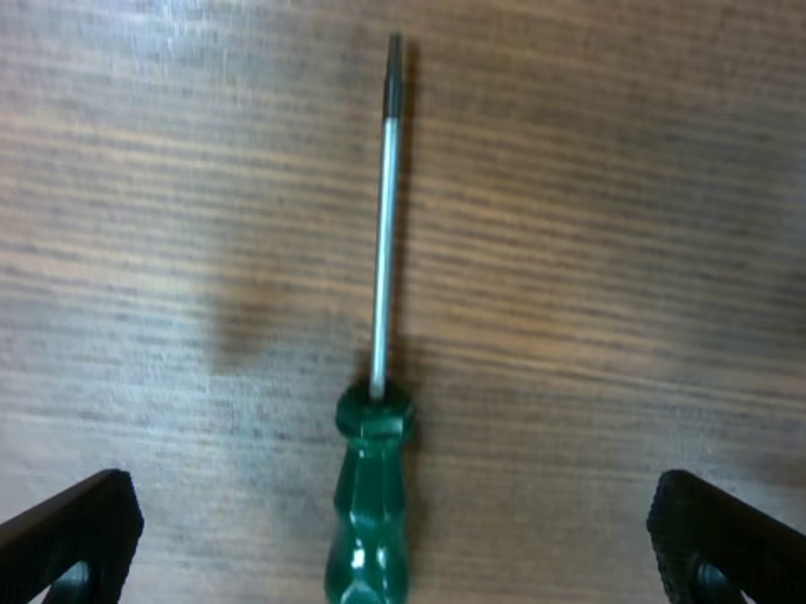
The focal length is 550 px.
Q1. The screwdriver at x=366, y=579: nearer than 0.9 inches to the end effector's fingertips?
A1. No

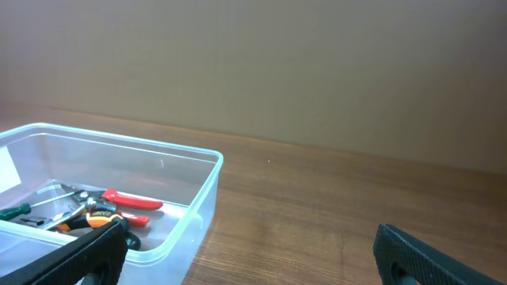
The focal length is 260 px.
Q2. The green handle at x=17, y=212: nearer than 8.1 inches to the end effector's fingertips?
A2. No

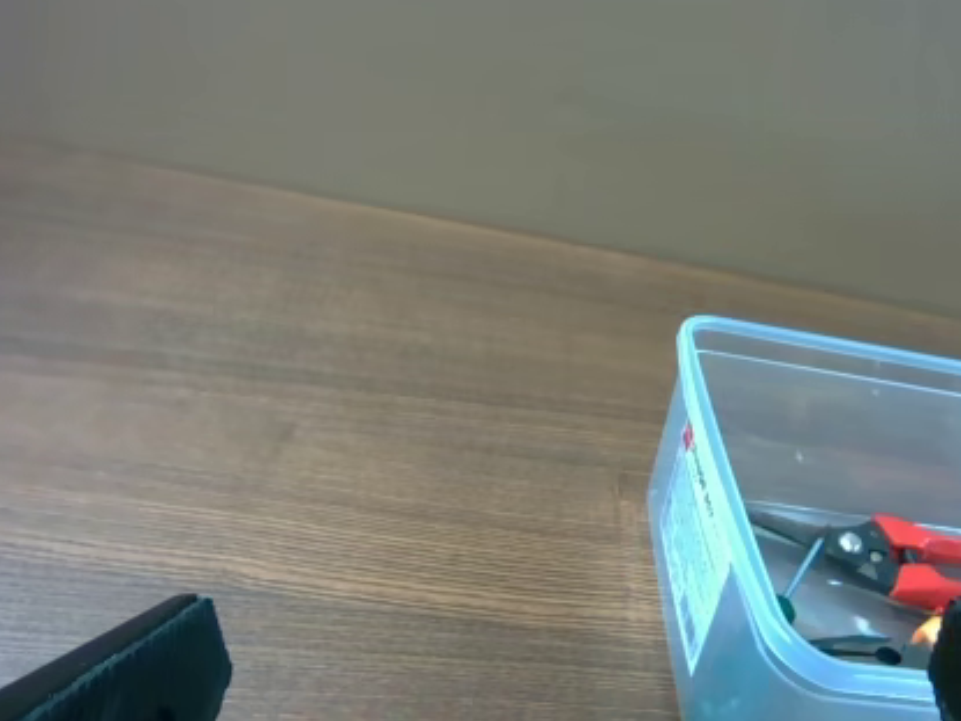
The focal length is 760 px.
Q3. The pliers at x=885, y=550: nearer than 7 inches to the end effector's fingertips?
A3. No

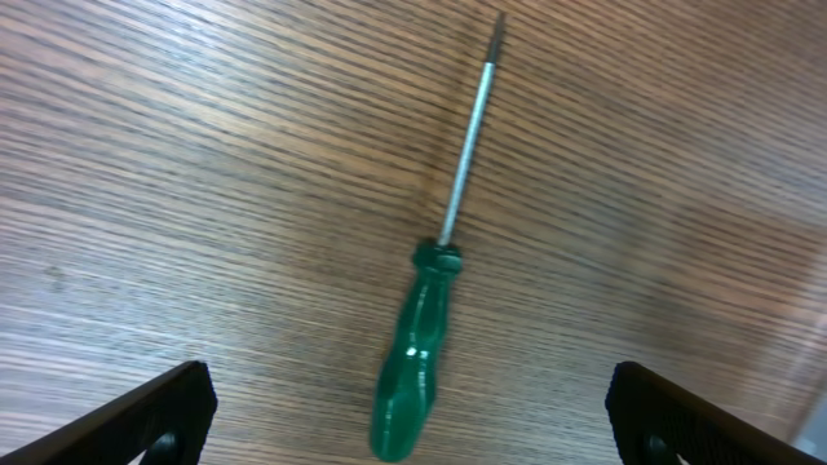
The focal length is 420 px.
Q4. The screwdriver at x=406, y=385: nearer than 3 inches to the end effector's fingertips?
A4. Yes

